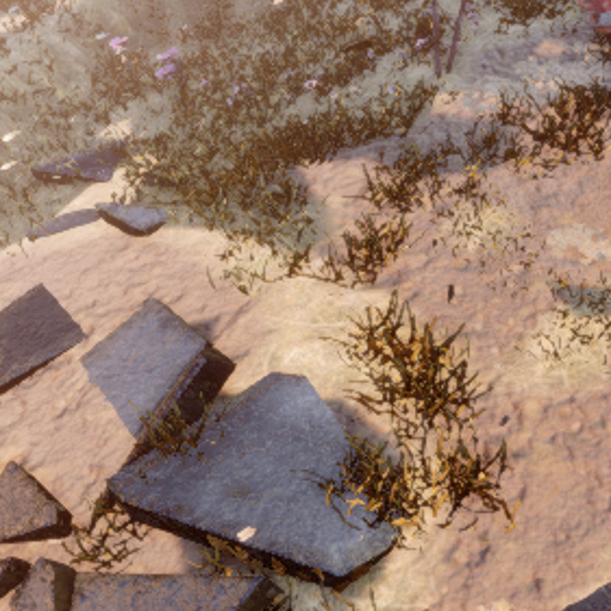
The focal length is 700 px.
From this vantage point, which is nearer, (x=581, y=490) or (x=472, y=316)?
(x=581, y=490)

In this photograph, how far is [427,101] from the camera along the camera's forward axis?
1015cm

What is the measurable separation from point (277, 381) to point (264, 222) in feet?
8.62

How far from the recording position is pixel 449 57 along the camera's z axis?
10539 mm

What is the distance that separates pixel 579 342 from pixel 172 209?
6.13m

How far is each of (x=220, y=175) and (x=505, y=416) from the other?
5.73 metres

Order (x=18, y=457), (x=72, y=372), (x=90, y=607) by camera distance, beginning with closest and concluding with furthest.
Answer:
(x=90, y=607) < (x=18, y=457) < (x=72, y=372)

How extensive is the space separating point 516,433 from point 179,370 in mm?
3573

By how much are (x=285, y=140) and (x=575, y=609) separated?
7.76 m

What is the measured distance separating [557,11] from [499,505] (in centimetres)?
888

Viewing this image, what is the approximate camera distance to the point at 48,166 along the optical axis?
476 inches

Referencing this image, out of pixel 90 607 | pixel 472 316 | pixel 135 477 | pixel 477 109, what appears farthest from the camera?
pixel 477 109

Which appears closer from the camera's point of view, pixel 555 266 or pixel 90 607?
pixel 90 607

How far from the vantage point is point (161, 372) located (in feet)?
24.6

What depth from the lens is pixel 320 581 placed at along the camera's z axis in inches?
186

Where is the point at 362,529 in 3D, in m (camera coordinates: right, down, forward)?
(0.44, 1.69, 5.13)

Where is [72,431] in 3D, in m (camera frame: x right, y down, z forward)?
(-2.19, 1.27, 7.40)

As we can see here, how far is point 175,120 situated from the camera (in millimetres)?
11979

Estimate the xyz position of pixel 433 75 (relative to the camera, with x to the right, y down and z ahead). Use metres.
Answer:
(2.01, -3.47, 10.67)

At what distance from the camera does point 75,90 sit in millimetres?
14953

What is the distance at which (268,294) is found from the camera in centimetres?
797

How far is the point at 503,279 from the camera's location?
6987 millimetres

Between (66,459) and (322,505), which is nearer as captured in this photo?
(322,505)
